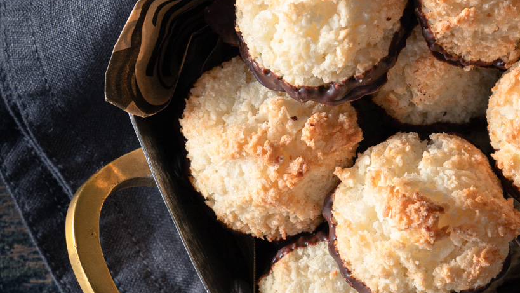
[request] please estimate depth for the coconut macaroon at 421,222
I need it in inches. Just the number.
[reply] 11.6
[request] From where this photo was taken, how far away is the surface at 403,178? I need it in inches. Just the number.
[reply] 11.9
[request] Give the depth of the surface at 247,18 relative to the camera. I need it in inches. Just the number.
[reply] 11.9
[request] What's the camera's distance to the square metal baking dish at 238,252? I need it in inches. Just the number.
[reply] 13.6
